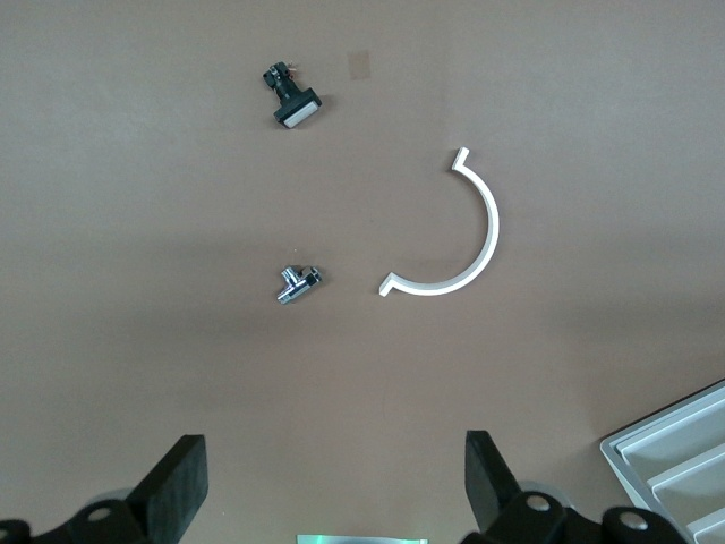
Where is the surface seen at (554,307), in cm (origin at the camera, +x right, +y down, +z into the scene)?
(23.4, 3.8, 54.4)

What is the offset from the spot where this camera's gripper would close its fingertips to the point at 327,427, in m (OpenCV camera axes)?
(-0.042, 0.144, 0.434)

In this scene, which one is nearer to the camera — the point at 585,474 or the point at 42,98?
the point at 42,98

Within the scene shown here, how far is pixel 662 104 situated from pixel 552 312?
0.261 meters

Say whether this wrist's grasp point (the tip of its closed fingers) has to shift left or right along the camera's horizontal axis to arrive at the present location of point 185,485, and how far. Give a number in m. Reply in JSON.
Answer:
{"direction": "left", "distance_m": 0.045}

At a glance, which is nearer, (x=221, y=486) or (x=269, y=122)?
(x=269, y=122)

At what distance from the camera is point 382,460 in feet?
1.993

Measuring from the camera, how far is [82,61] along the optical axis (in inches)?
19.57

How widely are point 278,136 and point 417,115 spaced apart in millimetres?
162

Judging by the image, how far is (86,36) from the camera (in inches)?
19.31

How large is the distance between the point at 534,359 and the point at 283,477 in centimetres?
38.3

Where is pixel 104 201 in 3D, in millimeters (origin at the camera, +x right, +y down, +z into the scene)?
(-321, -93, 535)

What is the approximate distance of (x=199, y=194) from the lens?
52.8cm

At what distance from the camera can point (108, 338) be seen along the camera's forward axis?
57.9 centimetres

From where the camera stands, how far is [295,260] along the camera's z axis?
543mm

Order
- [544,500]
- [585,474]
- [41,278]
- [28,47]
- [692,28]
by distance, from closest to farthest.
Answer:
[544,500], [692,28], [28,47], [41,278], [585,474]

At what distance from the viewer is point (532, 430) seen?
586 millimetres

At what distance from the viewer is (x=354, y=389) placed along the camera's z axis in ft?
1.912

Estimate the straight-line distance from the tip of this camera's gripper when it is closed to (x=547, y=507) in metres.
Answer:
0.083

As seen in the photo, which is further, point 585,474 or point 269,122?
point 585,474

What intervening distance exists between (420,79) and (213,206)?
28.3cm

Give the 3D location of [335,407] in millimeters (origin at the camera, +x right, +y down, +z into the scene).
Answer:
(-41, 176, 591)

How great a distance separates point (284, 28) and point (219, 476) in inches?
23.24

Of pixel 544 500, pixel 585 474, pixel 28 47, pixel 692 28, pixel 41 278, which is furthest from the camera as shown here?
pixel 585 474

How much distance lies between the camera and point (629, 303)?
0.538 metres

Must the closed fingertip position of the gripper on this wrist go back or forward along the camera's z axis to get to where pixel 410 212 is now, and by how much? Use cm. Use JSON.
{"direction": "forward", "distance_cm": 35.9}

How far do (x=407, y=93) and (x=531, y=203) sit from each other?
0.630 feet
